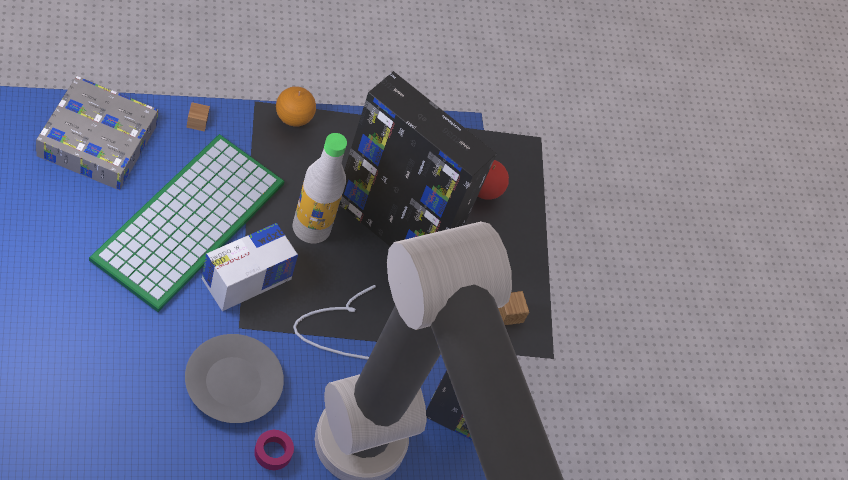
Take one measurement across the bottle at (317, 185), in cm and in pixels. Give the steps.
True size ≈ 5.8 cm
Edges: (303, 182), (342, 193)
Size in pixels = √((342 - 303)² + (193 - 182)²) = 41 px
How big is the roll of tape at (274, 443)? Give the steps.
True size ≈ 5.6 cm
Edges: (274, 430), (274, 469)
Size in pixels = 469 - 430 = 39 px
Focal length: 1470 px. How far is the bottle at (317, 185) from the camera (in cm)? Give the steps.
Distance = focal length × true size / size in pixels = 1470 × 5.8 / 41 = 208.0 cm
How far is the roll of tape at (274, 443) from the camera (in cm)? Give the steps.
Distance = focal length × true size / size in pixels = 1470 × 5.6 / 39 = 211.1 cm
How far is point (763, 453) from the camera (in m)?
3.065
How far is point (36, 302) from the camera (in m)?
2.101
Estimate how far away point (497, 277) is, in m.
1.623
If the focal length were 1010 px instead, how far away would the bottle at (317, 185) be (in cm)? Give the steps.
Distance = focal length × true size / size in pixels = 1010 × 5.8 / 41 = 142.9 cm
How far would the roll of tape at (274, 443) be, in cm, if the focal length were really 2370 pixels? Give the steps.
Distance = focal length × true size / size in pixels = 2370 × 5.6 / 39 = 340.3 cm
